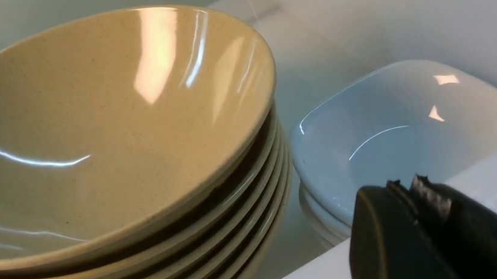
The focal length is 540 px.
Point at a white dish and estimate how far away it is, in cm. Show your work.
Position in the image: (404, 124)
Edge pixels: (305, 185), (486, 82)
Size in the image = sqrt((486 - 305)^2 + (185 - 82)^2) = 208 px
Actual size: about 13.0 cm
Distance = focal length * actual size / size in the image = 540 * 13.0 / 208 = 33.8 cm
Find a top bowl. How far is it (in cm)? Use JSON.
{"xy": [78, 124], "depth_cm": 38.1}
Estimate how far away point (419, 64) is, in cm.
35.8
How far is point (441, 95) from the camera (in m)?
0.346
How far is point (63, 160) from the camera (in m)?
0.370
